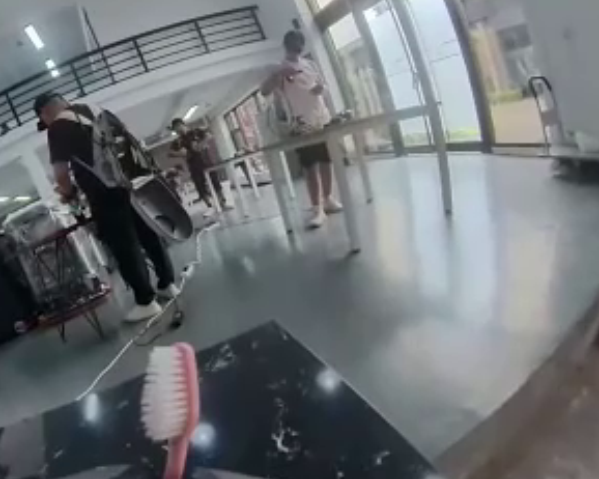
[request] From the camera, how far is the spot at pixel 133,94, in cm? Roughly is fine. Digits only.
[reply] 427
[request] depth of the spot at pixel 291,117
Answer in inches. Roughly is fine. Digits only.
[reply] 113
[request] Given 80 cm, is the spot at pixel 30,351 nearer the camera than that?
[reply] No.
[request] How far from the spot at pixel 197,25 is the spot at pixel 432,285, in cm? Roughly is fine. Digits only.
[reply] 540
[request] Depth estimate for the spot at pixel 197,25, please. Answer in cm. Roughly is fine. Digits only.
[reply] 477
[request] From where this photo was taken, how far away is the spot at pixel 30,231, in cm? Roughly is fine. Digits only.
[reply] 182
